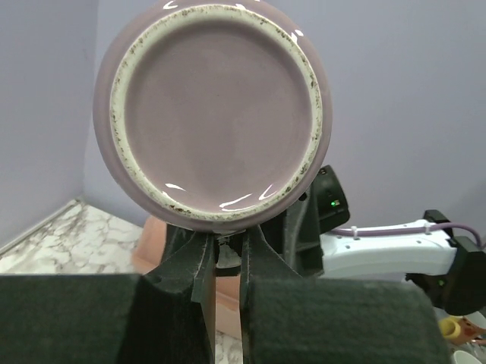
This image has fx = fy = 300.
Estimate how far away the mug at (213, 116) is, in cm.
10.1
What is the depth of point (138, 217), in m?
0.874
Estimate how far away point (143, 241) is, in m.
0.605
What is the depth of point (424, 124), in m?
0.629
